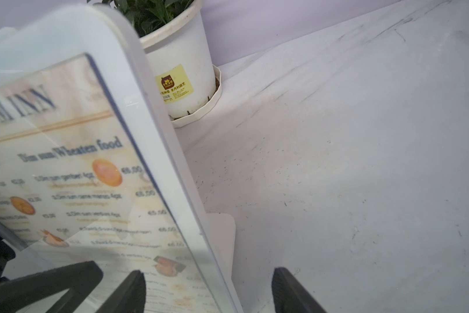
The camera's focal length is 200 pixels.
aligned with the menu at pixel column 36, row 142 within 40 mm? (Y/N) N
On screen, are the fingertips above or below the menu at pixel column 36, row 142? below
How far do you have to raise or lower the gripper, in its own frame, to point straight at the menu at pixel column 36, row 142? 57 mm up
